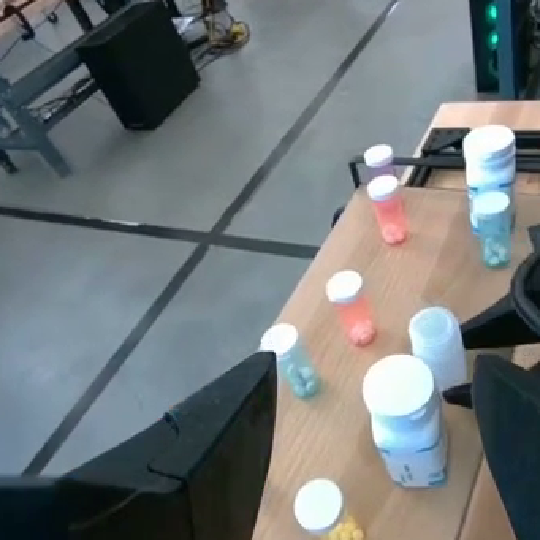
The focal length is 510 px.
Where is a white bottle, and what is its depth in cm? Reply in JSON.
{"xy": [490, 143], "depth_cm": 39.6}
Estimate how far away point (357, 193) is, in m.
0.53
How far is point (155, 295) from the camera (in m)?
2.09
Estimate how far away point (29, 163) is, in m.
3.25
